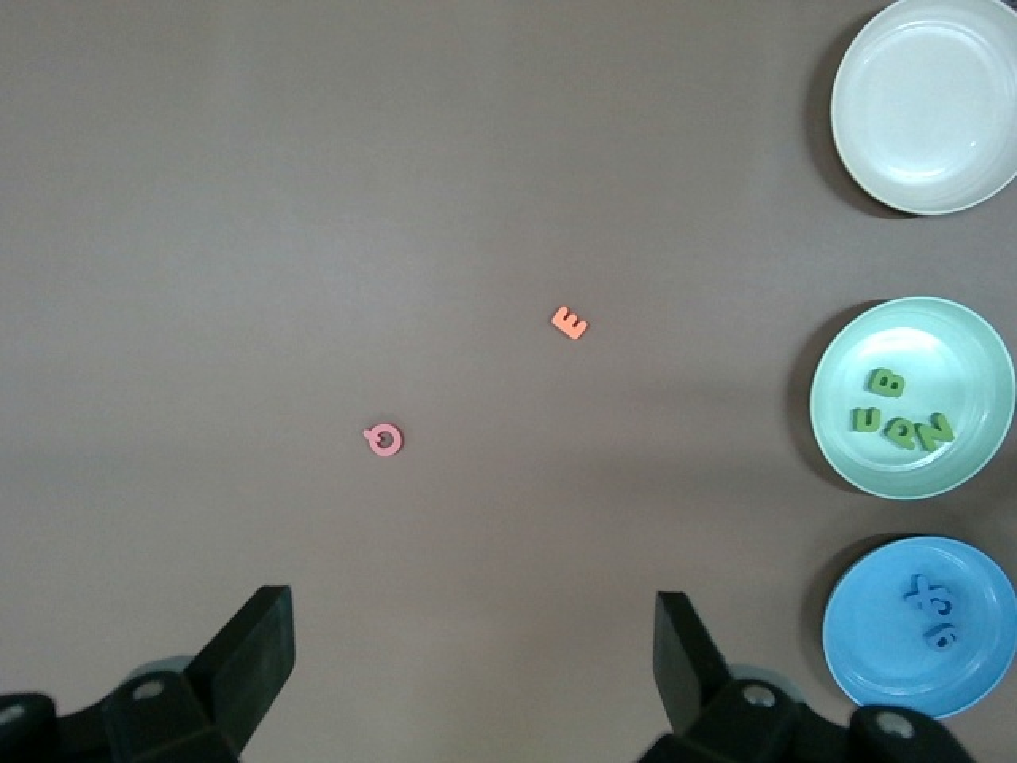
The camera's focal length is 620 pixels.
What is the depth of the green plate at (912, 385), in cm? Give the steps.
Actual size ~ 19.7 cm
Edges: (912, 298), (912, 498)
Apparent size = 498 - 298 = 200 px
Depth = focal length * actual size / apparent size = 620 * 19.7 / 200 = 61.1 cm
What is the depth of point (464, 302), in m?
0.61
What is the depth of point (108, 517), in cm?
63.3
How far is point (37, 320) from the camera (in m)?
0.61
